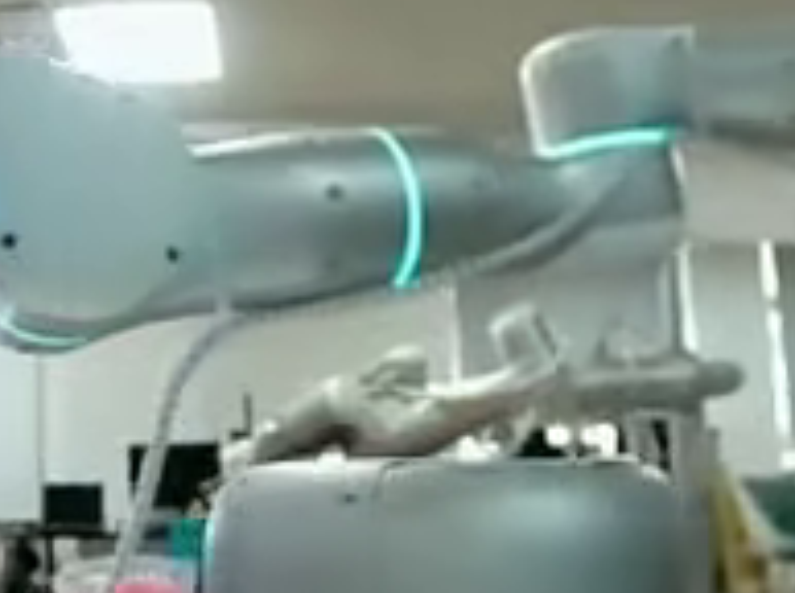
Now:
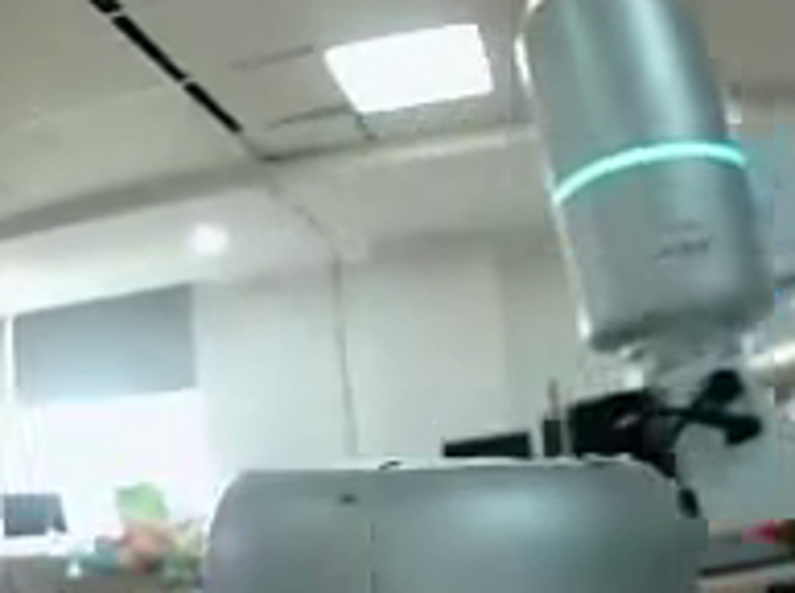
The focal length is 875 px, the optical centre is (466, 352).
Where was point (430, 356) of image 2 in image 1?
[123, 353]
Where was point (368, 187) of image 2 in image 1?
hidden
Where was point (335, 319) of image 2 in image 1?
hidden
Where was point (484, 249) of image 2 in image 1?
hidden
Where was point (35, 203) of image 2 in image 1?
out of view
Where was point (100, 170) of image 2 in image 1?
out of view
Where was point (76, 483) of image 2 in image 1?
out of view
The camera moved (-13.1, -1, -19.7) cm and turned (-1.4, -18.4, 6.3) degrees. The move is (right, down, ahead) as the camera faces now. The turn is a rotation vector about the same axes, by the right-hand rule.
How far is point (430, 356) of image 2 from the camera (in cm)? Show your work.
Same point in image 1: (123, 353)
Lens distortion: too large to triangulate
Depth by eye ≈ 493.0 cm
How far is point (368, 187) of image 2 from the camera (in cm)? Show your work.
Same point in image 1: hidden, so can't triangulate
Depth by eye ≈ 450.0 cm
